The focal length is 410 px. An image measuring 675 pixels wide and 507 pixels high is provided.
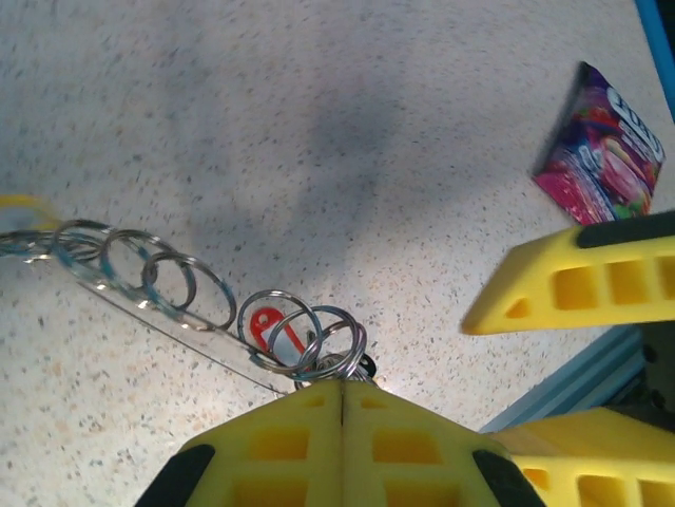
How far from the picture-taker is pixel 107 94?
0.224 metres

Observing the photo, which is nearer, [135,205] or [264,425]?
[264,425]

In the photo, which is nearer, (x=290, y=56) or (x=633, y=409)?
(x=633, y=409)

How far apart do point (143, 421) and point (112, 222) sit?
0.107 metres

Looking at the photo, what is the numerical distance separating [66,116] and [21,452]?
167 millimetres

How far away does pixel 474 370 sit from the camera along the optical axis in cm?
31.0

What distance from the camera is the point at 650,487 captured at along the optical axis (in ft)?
0.323

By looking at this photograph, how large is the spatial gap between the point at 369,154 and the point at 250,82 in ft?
0.306

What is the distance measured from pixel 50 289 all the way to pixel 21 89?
0.103 metres

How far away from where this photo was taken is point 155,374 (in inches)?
8.60

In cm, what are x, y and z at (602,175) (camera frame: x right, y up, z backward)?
(23.9, 6.9, -36.6)

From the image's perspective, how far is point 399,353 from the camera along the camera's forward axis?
28.4cm

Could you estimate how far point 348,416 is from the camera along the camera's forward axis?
0.073 metres

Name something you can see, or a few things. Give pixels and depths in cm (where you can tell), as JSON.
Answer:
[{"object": "red-headed key", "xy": [264, 322], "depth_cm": 24.6}, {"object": "keyring", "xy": [229, 299]}]

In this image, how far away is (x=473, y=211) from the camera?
330mm

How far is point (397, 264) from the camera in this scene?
0.292m

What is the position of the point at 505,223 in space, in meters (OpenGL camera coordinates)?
(0.141, 0.025, -0.344)

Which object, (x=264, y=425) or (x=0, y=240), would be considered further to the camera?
(x=0, y=240)
